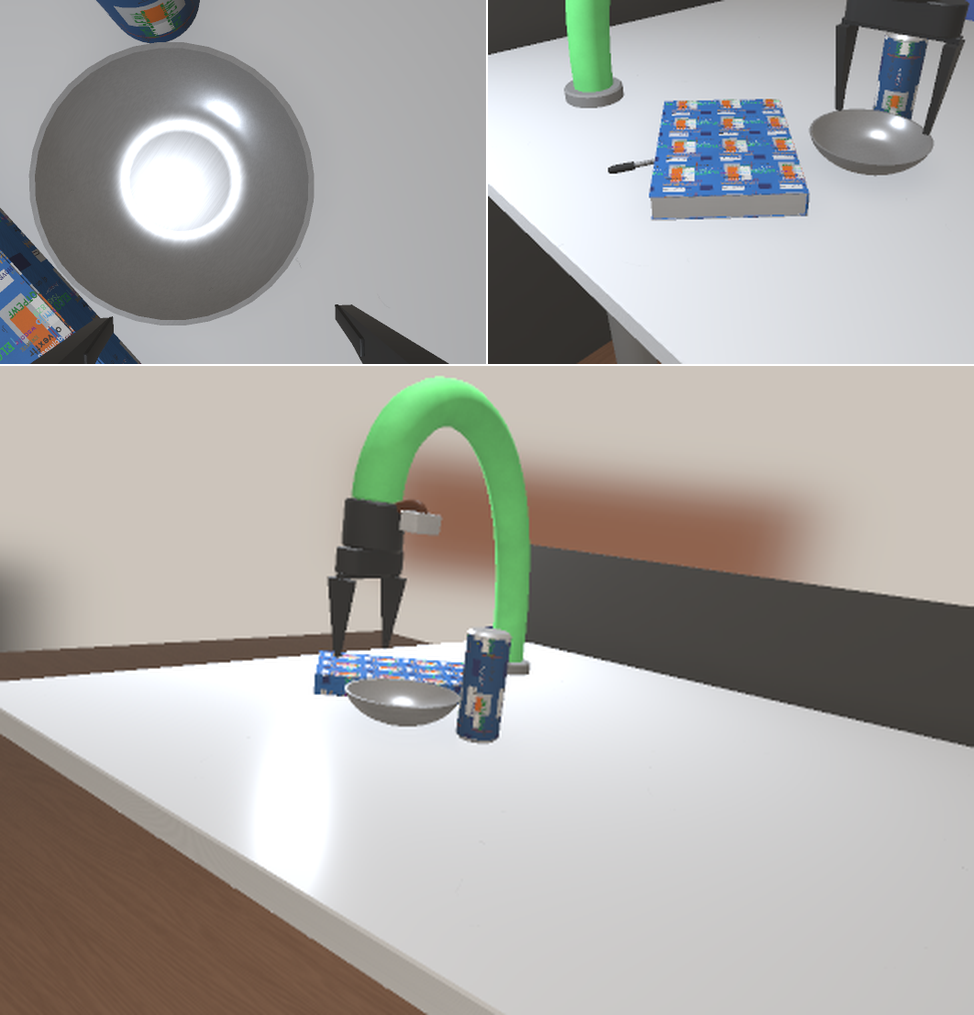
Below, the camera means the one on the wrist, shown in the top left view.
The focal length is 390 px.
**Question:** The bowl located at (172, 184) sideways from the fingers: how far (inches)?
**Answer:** 1.2 in left

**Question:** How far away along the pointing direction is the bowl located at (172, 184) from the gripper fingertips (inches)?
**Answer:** 3.0 in

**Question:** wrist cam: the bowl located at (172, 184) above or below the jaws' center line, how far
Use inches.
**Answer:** 2.0 in up

